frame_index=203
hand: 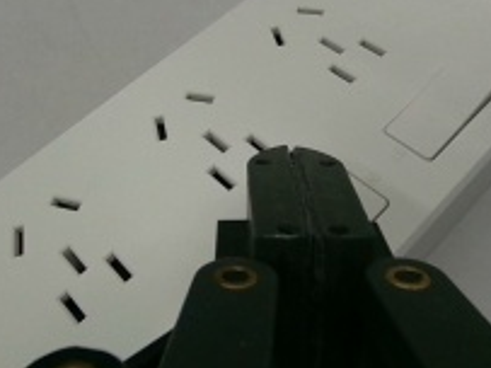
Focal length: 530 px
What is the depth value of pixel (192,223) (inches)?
4.7in from the camera.
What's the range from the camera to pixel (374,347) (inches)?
Maybe 2.8in.
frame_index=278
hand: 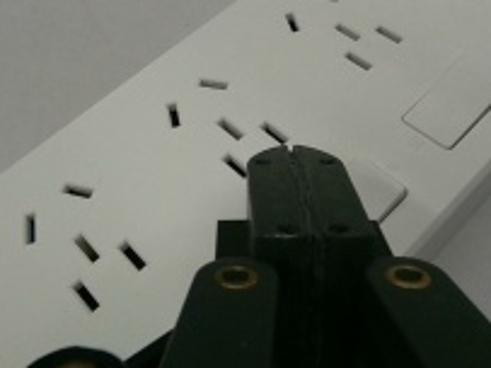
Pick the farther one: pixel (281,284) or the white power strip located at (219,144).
The more distant is the white power strip located at (219,144).
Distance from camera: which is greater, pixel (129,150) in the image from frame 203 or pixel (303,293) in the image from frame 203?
Pixel (129,150) in the image from frame 203, by depth.
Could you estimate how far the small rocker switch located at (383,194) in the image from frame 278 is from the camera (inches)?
Somewhere near 4.5in.
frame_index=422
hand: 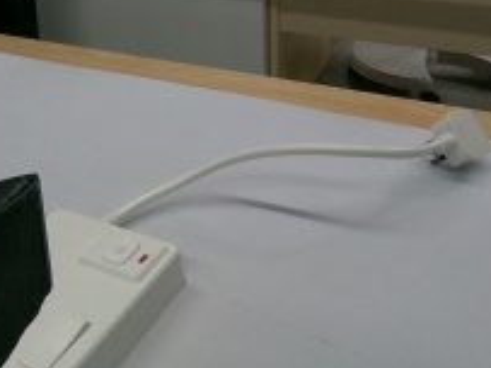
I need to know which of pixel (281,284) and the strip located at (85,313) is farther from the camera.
That's pixel (281,284).
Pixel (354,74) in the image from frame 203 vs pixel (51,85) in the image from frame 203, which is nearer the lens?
That would be pixel (354,74) in the image from frame 203.
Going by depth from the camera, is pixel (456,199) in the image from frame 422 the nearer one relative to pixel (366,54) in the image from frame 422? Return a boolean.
true
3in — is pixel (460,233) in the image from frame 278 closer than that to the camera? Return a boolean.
false
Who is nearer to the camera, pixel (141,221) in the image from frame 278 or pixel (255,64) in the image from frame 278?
Pixel (141,221) in the image from frame 278, it seems.
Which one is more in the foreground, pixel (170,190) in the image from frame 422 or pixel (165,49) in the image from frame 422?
Pixel (170,190) in the image from frame 422 is in front.
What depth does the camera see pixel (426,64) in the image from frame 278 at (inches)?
Somewhere near 5.2in.
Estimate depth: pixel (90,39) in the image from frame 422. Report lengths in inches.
Depth: 68.0in.
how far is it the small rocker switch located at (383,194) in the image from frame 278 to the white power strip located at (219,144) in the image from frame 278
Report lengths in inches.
They're about 1.6in apart.
